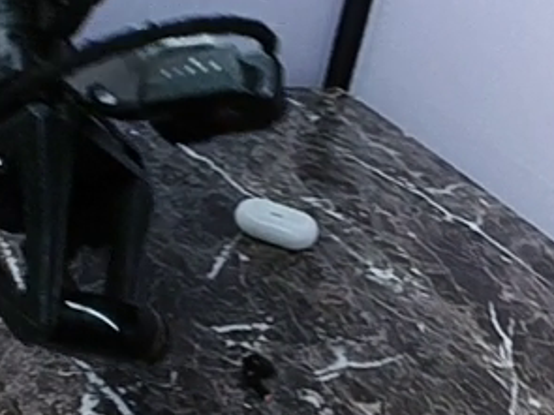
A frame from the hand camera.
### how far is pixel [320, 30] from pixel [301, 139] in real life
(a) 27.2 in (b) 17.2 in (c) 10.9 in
(c)

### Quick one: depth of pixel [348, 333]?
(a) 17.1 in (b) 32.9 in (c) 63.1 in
(a)

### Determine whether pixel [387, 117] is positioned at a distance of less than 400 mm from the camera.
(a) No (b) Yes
(a)

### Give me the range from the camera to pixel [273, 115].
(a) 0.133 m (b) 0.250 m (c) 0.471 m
(b)

